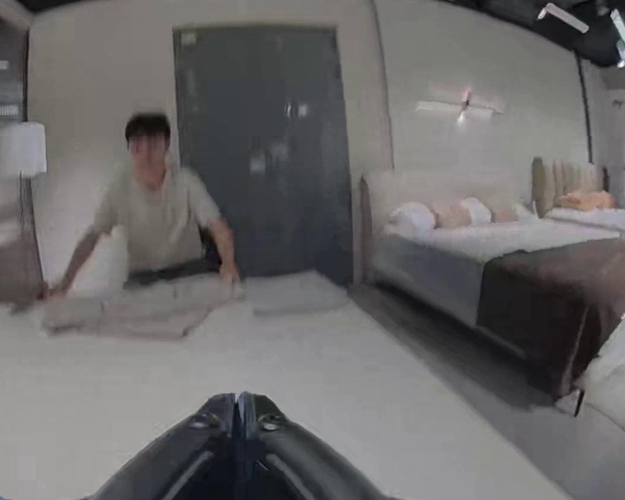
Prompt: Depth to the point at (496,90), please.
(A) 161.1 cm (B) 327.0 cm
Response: B

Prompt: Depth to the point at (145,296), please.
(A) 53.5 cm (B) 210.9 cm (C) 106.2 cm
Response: C

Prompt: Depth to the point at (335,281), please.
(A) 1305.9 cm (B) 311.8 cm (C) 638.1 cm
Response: B

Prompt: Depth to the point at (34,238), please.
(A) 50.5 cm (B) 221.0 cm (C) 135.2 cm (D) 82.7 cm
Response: B

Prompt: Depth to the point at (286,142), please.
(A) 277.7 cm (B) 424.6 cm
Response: A

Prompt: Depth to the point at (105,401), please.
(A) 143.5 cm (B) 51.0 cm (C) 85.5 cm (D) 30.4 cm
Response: B

